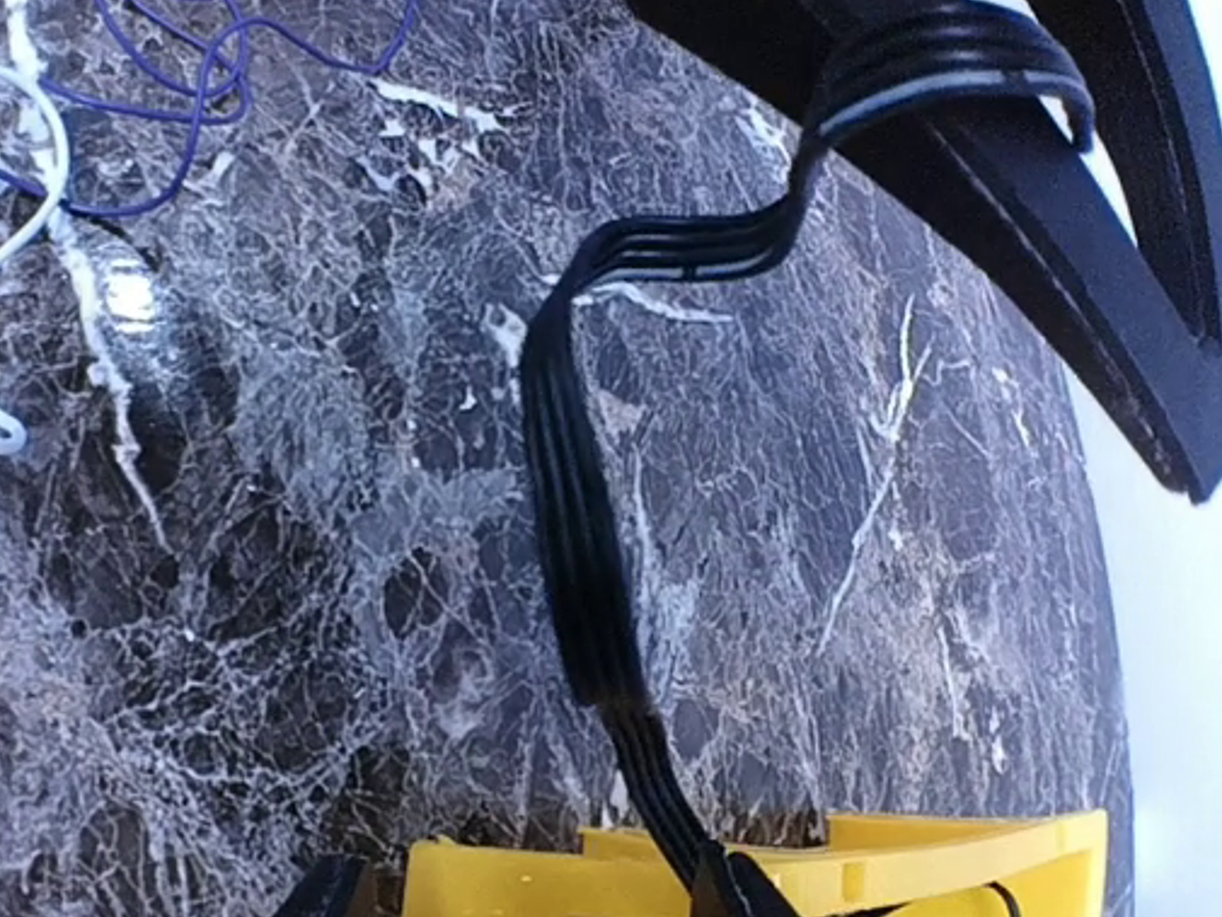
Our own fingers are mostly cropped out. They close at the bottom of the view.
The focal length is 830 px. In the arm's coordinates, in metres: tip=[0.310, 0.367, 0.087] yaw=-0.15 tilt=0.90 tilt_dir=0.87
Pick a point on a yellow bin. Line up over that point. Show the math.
Yellow bin: pixel (475, 901)
Spot straight below the gripper: (331, 819)
Gap right in the picture ≈ 0.010 m
Gap up in the picture ≈ -0.009 m
Picture right, in the arm's axes = (cos(yaw), sin(yaw)) = (cos(-0.15), sin(-0.15)) = (0.989, -0.149)
Picture up, in the arm's axes = (-sin(yaw), cos(yaw)) = (0.149, 0.989)
Move = gap right × picture right + gap up × picture up = 0.010 × (0.989, -0.149) + (-0.009) × (0.149, 0.989) = (0.009, -0.010) m
Goal = tip + move = (0.310, 0.367) + (0.009, -0.010) = (0.319, 0.357) m
Length of the move = √(0.009² + (-0.010)²) = 0.013 m
Lined up before moving (within 0.02 m)? 0.013 < 0.02, so yes
